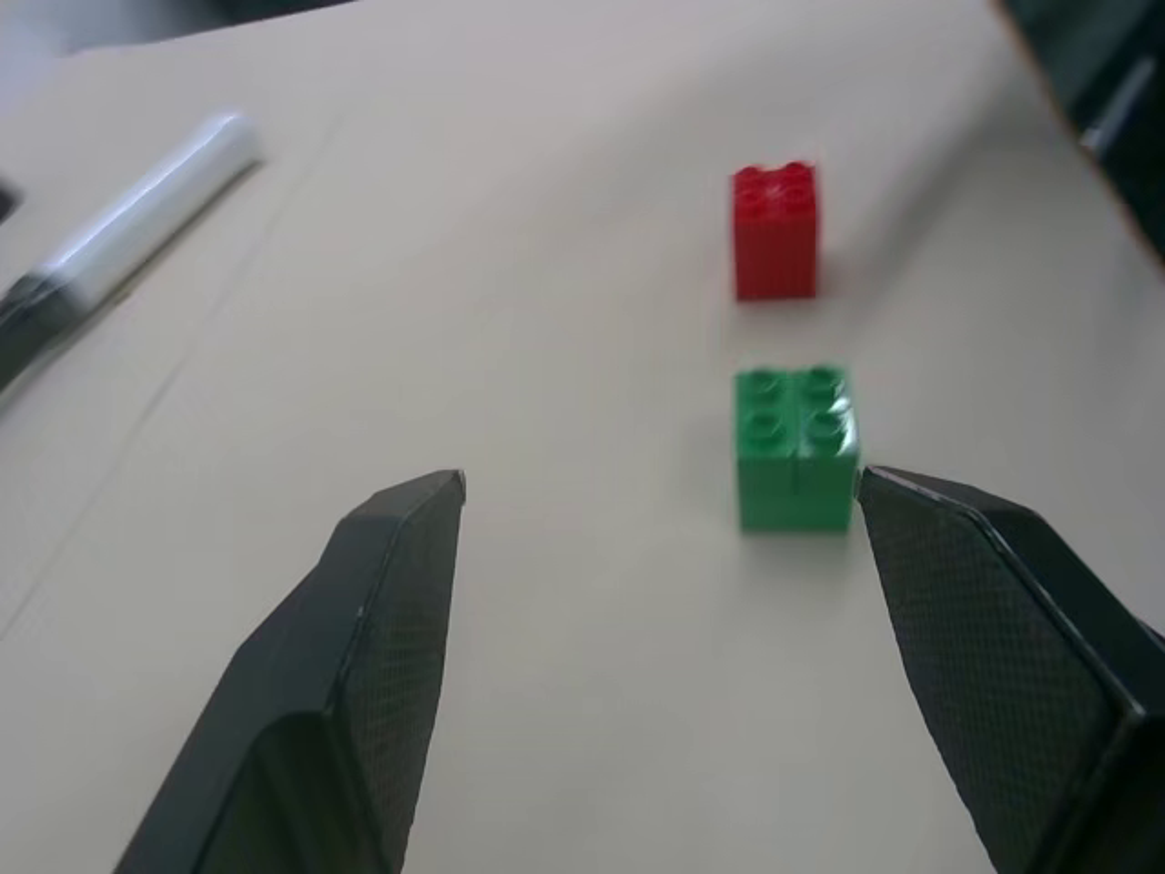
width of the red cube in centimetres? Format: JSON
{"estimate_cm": 2.8}

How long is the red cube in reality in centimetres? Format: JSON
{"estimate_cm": 4.8}

